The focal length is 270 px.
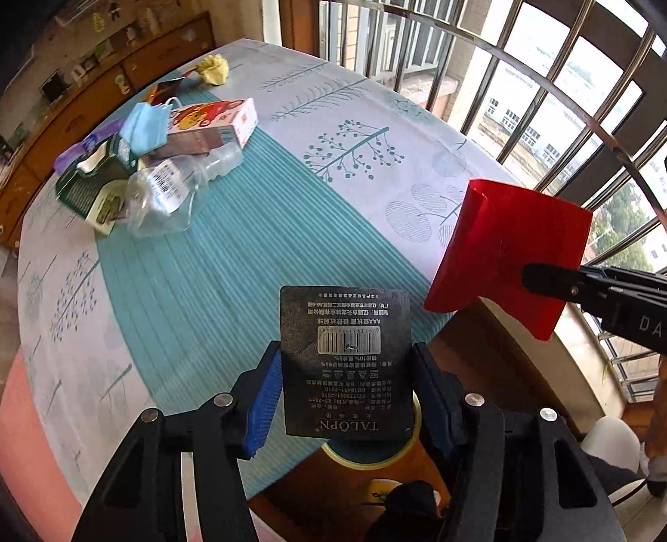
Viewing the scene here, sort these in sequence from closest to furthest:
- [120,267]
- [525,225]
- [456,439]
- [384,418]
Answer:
[456,439], [384,418], [525,225], [120,267]

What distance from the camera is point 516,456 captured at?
0.173 ft

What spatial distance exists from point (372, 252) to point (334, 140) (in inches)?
4.80

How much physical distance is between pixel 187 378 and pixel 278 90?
32.5 centimetres

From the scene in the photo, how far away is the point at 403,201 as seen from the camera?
20.1 cm

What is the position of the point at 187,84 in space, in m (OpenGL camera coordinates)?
(-0.248, 0.315, -0.310)

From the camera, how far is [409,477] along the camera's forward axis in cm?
62.3

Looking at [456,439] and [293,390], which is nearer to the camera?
[456,439]

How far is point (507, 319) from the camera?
2.417 feet

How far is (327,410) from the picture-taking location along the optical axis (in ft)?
0.340

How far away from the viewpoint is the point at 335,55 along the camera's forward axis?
2.265 feet

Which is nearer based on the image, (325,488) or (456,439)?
(456,439)

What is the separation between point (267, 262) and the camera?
18.2cm

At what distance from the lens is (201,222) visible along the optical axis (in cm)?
19.7

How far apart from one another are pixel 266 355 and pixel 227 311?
3.15 inches

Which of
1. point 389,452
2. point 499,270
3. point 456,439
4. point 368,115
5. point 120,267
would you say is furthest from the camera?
point 389,452

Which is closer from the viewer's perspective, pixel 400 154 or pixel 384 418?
pixel 384 418

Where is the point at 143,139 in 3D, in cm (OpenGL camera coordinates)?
(-17.9, 12.5, -17.7)

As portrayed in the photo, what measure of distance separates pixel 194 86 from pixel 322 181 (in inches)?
12.63

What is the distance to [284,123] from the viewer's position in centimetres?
24.2

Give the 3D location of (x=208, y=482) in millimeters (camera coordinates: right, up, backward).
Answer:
(-31, -50, -43)

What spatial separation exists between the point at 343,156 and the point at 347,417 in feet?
0.665

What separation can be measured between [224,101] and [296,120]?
0.080 m
